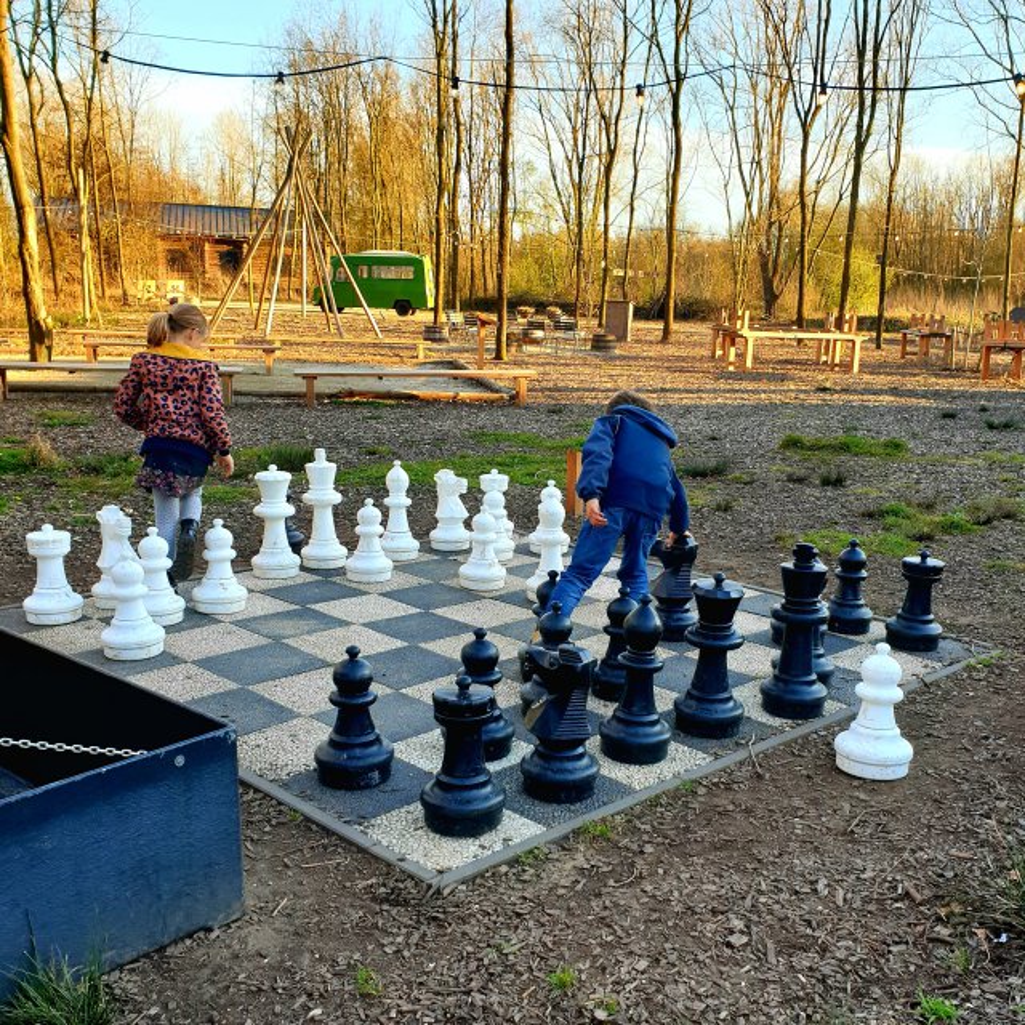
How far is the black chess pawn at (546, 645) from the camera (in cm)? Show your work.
Endpoints: (561, 611), (521, 709)
Real size: about 34.3 cm
Apparent size = sqrt((561 - 521)^2 + (709 - 611)^2) = 106 px
Focal length: about 1050 px
Distance from the camera = focal length * real size / apparent size = 1050 * 34.3 / 106 = 339.8 cm
